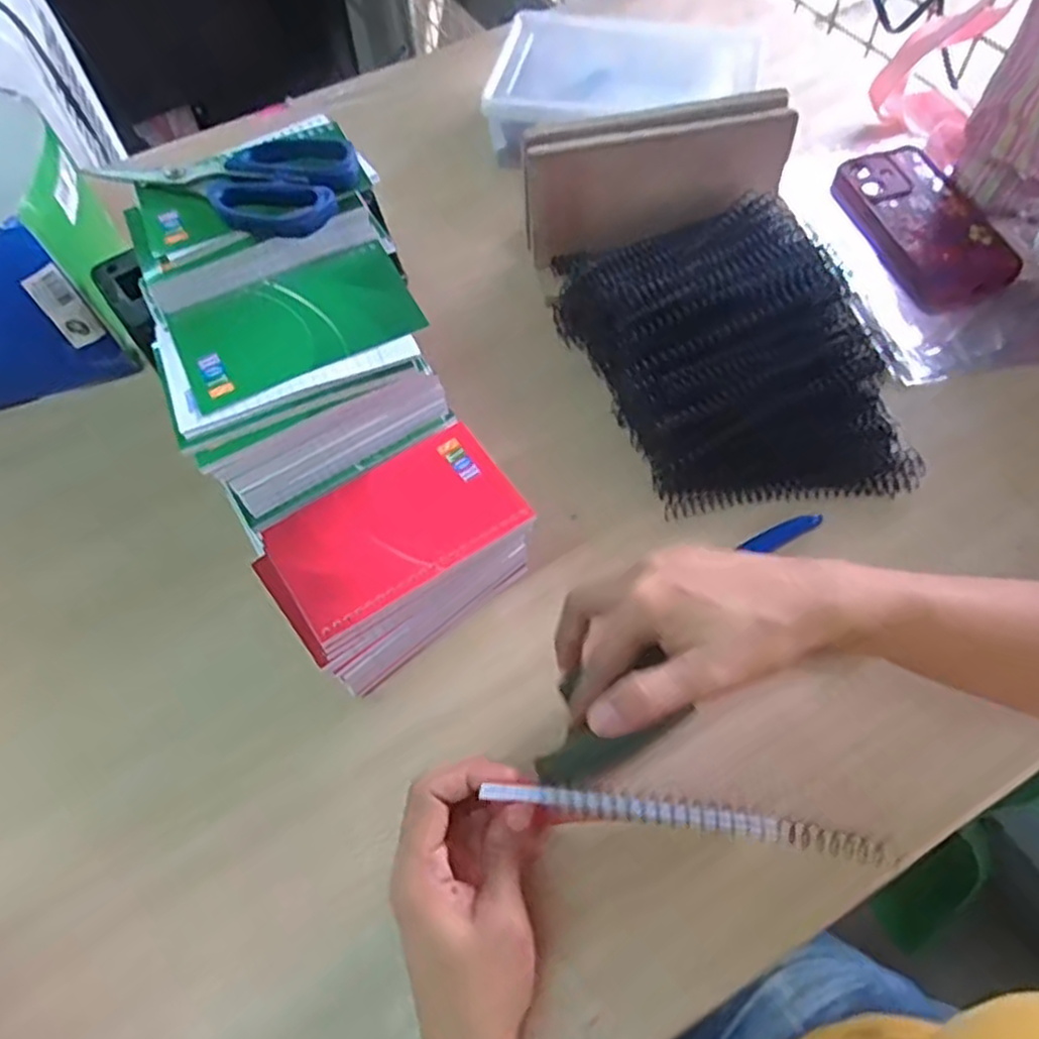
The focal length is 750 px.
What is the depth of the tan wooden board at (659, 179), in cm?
56.0
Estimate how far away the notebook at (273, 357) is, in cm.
41.7
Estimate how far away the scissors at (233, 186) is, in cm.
42.4
